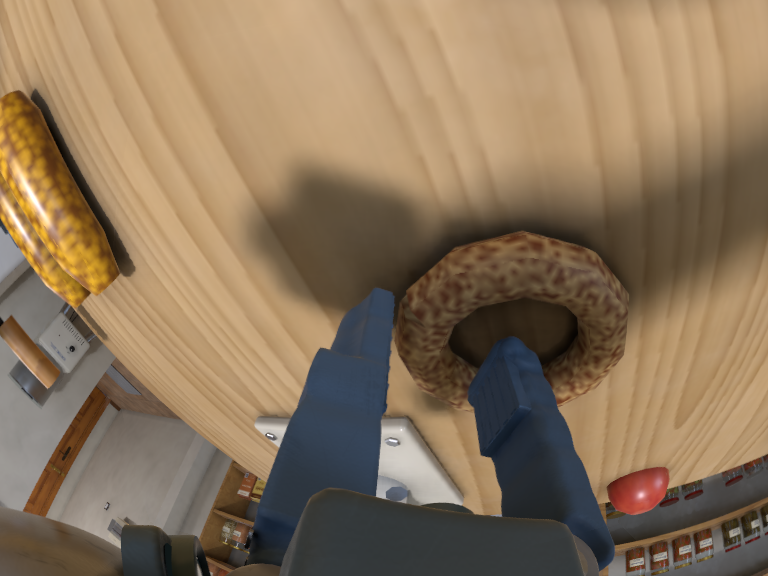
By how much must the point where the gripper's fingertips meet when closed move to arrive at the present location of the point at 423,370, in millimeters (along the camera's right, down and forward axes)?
(18, 22, 8)

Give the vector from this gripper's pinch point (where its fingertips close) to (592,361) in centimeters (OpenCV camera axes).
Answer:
(9.6, 1.8, -1.3)

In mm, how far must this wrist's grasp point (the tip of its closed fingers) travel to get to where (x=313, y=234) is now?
51

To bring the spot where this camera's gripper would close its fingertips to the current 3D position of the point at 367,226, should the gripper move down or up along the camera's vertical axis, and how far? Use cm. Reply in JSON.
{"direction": "up", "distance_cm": 4.2}

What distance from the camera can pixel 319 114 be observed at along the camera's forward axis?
0.382 feet

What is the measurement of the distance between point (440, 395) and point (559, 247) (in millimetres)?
95

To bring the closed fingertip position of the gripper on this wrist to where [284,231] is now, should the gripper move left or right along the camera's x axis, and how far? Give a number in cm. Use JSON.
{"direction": "left", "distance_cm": 4.6}

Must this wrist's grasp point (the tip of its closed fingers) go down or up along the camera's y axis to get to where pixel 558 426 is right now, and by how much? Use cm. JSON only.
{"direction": "down", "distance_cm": 2.9}

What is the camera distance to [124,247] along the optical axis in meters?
0.186

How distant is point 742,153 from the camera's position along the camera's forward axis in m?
0.080

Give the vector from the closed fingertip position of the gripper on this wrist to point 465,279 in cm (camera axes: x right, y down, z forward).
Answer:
(2.9, -1.9, -2.7)

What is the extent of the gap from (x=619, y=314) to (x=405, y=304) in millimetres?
92

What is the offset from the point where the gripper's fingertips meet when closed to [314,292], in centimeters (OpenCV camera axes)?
(-3.6, -1.4, 2.6)

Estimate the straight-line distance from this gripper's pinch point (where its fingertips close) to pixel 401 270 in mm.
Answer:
26

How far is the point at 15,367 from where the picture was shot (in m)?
0.989

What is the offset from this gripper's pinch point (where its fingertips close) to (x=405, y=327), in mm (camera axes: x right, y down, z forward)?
(9, 1, -4)

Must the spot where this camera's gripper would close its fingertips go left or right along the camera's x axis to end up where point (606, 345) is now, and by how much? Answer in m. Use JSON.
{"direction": "right", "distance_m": 0.096}

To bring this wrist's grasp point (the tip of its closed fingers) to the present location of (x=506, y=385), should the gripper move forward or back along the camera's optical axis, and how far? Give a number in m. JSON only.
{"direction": "back", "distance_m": 0.032}

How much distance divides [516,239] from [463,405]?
96mm

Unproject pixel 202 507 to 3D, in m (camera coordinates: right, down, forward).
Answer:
(-1.372, 1.659, 1.999)
